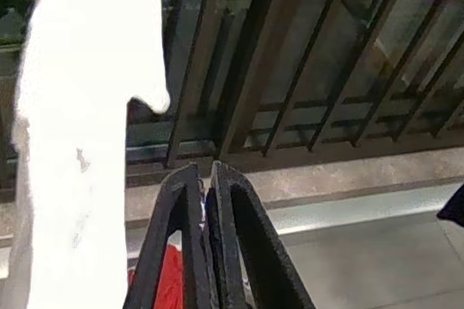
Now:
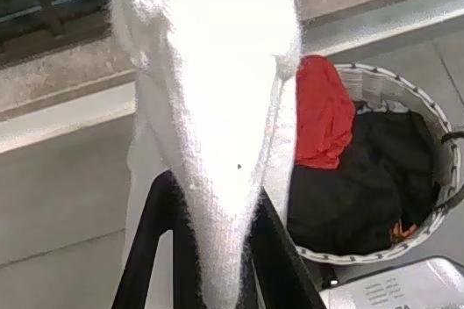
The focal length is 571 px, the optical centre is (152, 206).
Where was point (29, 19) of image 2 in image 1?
out of view
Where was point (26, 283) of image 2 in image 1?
out of view
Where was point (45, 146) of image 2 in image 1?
out of view
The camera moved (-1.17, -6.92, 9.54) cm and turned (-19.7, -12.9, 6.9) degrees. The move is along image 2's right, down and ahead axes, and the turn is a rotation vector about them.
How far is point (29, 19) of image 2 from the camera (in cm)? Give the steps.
Match in image 1: out of view, so can't triangulate
Depth ≈ 110.9 cm
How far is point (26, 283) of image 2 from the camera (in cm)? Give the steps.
Match in image 1: out of view, so can't triangulate
Depth ≈ 131.5 cm
